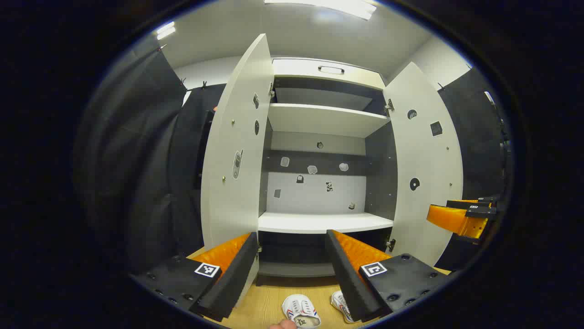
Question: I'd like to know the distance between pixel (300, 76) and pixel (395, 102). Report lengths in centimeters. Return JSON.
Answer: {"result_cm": 38.0}

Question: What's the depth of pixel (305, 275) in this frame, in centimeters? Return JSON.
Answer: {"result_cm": 35.5}

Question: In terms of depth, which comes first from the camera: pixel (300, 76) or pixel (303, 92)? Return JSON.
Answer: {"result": "pixel (300, 76)"}

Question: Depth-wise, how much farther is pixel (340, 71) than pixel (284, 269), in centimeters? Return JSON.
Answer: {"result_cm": 6.3}

